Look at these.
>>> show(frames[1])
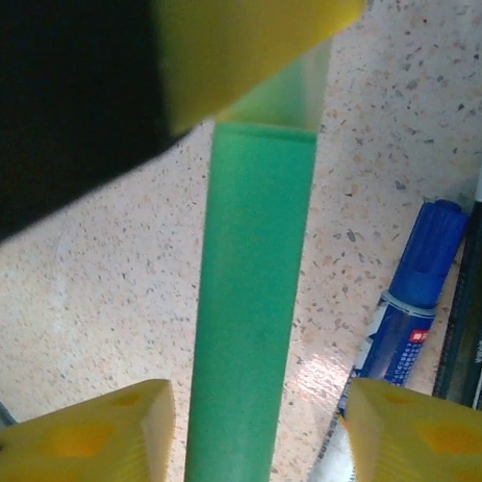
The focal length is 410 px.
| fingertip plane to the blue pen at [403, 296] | 5 cm |
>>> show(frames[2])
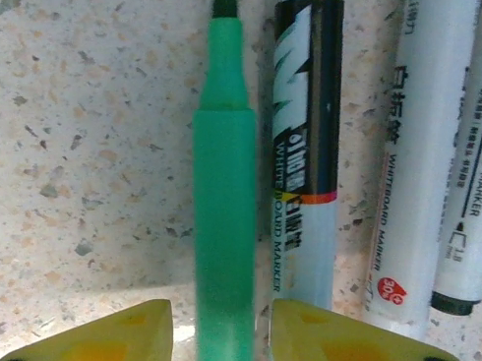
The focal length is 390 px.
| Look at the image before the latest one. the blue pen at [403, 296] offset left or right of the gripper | 5 cm to the right |
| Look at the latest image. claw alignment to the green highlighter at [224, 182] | 0 cm to the right and 3 cm up |
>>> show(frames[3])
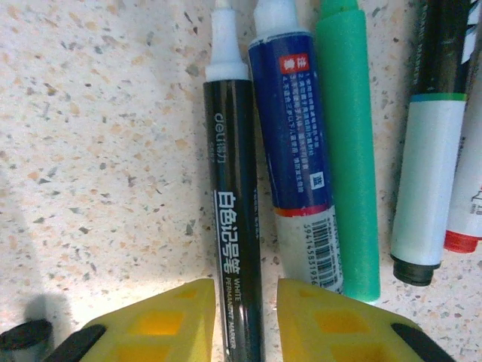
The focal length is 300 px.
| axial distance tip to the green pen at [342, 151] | 2 cm |
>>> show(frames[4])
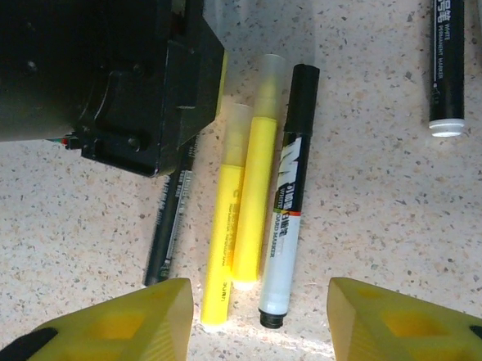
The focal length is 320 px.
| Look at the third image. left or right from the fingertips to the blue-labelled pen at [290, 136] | right |
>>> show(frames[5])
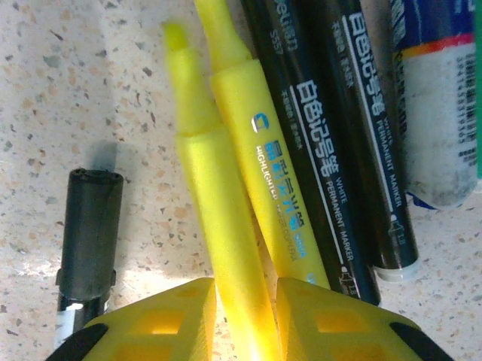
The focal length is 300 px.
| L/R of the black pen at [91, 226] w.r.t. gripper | left |
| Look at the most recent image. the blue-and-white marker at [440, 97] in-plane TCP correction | 5 cm to the right and 6 cm up |
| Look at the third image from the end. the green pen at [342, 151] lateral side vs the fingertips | right |
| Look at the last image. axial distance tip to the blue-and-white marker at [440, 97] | 1 cm |
